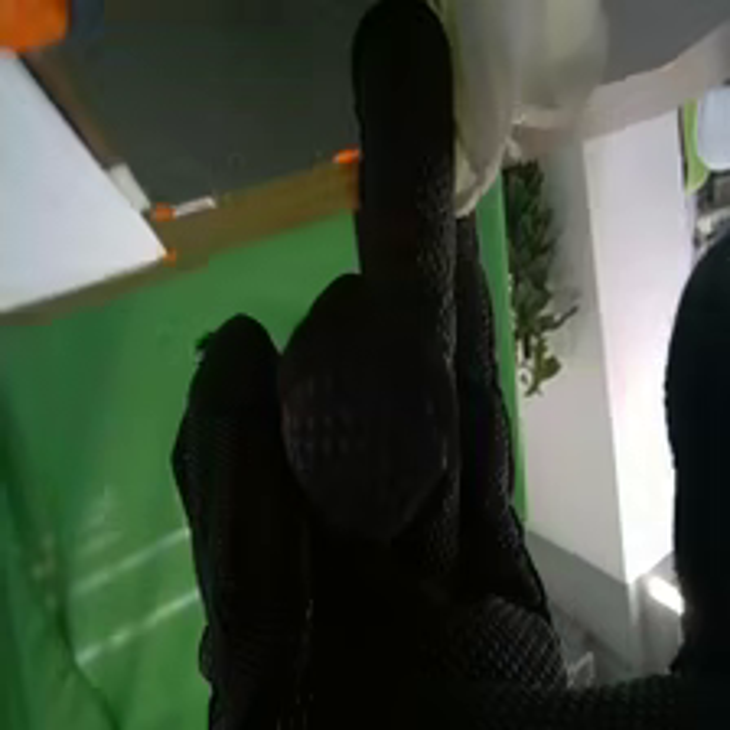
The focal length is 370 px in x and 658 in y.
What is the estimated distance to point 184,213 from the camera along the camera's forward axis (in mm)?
235

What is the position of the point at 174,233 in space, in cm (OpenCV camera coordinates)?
(-13.5, -5.1, 25.5)

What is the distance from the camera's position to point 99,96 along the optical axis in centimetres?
12.7

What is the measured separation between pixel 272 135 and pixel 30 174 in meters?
0.10

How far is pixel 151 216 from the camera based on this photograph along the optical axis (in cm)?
22.0

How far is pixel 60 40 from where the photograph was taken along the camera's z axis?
104 mm

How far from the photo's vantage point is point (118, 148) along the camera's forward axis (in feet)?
0.51

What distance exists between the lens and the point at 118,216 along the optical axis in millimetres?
205

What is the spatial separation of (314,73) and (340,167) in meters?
0.12

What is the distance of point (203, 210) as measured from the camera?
24.1 centimetres

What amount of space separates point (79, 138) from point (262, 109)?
2.78 inches

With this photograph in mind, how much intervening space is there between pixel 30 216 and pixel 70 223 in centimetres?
1.8

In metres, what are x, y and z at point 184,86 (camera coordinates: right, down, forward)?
(-0.070, -0.059, 0.138)

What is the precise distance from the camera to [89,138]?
0.14m

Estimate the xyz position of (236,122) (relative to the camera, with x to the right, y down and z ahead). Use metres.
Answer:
(-0.062, -0.063, 0.172)

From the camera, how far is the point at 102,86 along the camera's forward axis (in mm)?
124
